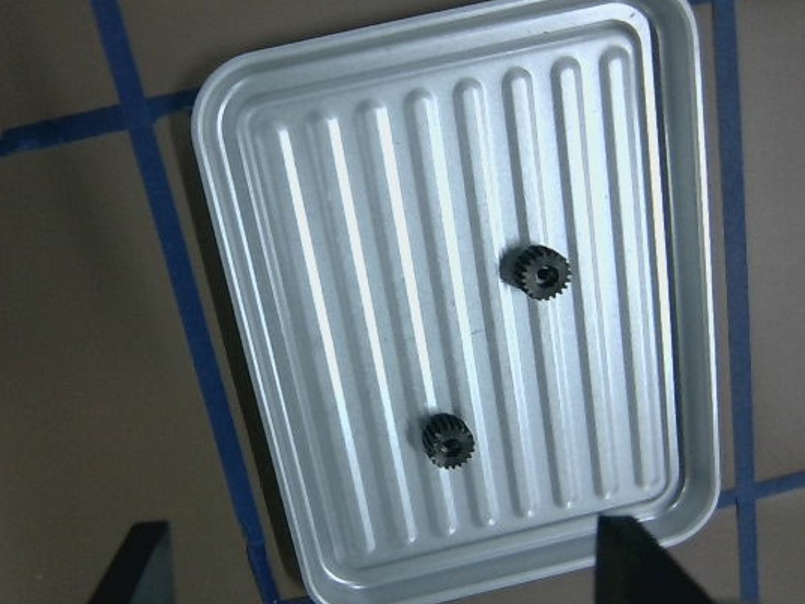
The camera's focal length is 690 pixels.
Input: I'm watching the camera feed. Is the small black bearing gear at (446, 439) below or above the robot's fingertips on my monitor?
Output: above
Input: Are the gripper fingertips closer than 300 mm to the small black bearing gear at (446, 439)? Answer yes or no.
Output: yes
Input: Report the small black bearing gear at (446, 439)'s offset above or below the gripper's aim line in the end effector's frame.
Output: down: 24 mm
